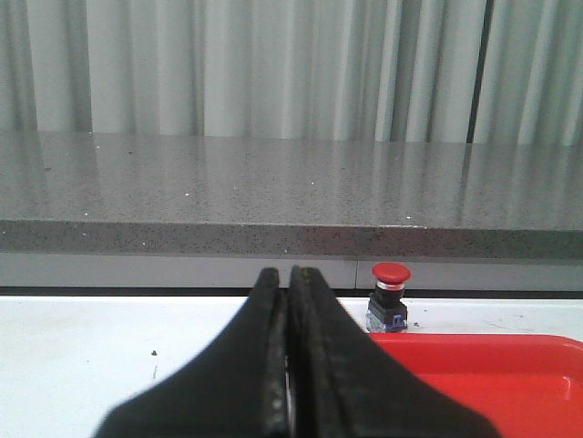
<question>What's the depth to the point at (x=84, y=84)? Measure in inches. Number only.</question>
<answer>43.3</answer>
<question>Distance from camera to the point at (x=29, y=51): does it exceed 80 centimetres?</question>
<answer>yes</answer>
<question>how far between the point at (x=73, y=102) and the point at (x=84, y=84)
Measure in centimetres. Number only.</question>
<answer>5.4</answer>
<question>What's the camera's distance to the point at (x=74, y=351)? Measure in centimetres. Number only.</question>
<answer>44.2</answer>
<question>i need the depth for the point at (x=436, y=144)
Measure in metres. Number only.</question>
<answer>1.123</answer>
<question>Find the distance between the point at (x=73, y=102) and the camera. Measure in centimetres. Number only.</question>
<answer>111.0</answer>
